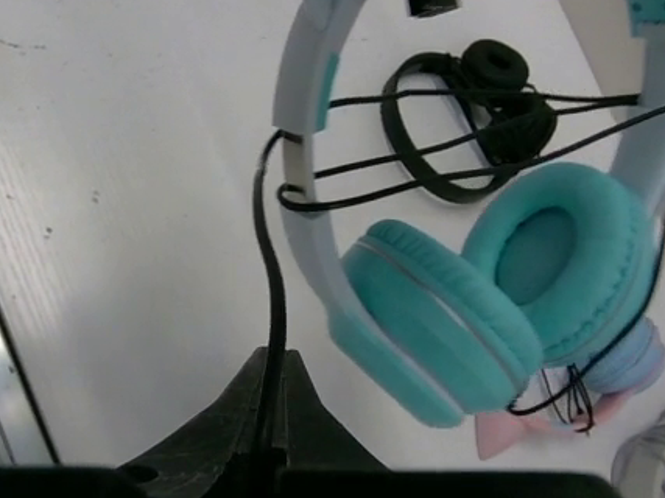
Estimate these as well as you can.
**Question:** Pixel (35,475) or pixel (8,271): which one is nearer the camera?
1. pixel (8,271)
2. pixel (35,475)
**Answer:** 2

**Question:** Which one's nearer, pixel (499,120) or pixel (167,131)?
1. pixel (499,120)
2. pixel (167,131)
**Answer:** 2

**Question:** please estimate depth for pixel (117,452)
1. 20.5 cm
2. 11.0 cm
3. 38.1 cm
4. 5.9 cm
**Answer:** 3

